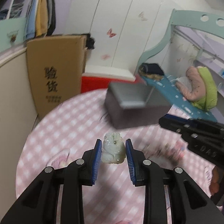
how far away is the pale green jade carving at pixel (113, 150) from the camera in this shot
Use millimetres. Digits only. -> 122
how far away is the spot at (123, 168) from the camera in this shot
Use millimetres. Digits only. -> 170
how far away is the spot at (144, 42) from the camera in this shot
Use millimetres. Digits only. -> 1255
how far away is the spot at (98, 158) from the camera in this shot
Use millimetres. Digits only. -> 92
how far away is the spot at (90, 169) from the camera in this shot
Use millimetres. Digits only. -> 73
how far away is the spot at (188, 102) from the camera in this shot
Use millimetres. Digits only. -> 1159
